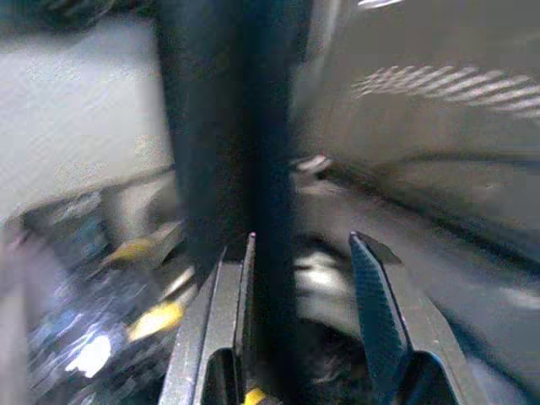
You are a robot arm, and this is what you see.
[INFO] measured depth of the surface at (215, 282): 3.3in
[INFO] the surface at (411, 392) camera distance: 2.8in
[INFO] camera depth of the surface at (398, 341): 2.8in
